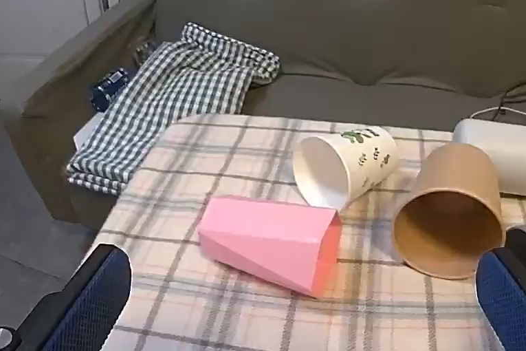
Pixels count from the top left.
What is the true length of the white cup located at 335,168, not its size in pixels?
9.8 centimeters
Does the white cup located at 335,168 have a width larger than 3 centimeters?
Yes
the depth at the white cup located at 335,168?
36.0 centimeters
